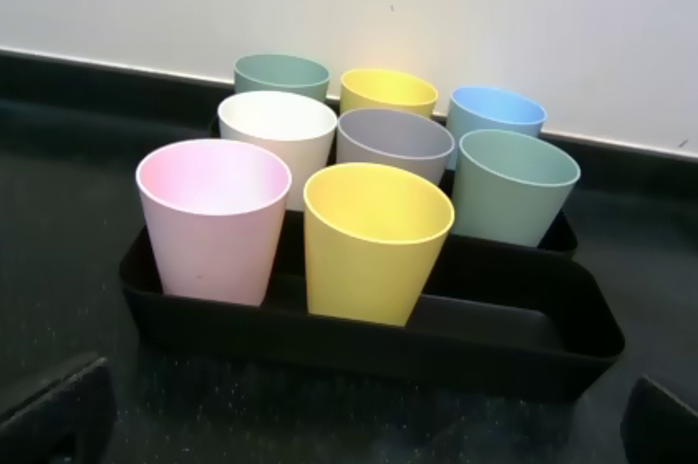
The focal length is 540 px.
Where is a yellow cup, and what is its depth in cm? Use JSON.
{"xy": [380, 214], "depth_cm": 30.1}
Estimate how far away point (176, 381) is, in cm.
27.0
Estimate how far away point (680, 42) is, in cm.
43.7
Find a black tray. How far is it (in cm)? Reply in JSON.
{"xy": [528, 323], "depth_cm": 34.0}
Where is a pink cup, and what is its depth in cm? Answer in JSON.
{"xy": [214, 181], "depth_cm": 30.1}
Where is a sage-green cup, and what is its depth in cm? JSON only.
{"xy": [516, 207], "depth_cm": 32.3}
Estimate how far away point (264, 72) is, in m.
0.435
